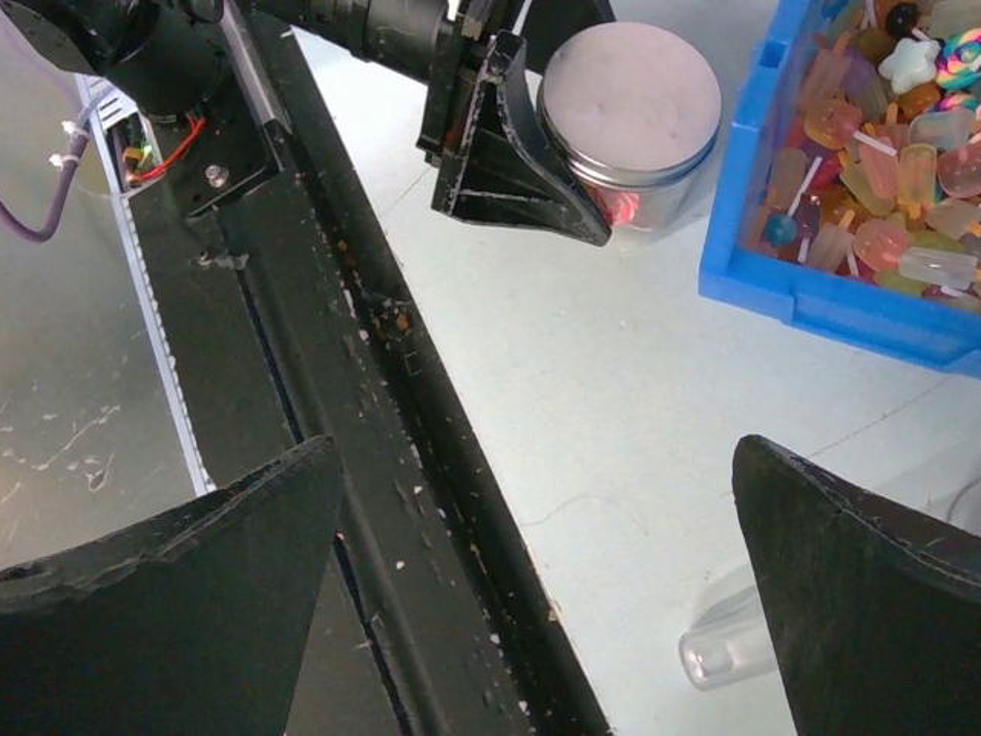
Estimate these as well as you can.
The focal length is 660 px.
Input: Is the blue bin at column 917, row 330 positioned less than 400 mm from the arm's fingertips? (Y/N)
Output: Y
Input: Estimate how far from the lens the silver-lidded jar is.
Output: ~289 mm
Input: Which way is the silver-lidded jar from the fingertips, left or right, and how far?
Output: Right by 41 mm
